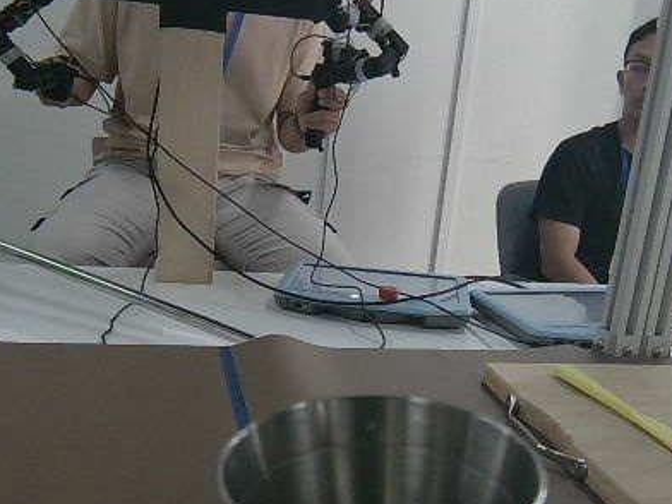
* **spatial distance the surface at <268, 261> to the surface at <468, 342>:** 0.6 metres.
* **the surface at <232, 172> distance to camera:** 1.7 metres.
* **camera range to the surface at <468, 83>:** 2.7 metres.
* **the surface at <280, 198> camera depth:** 1.6 metres.
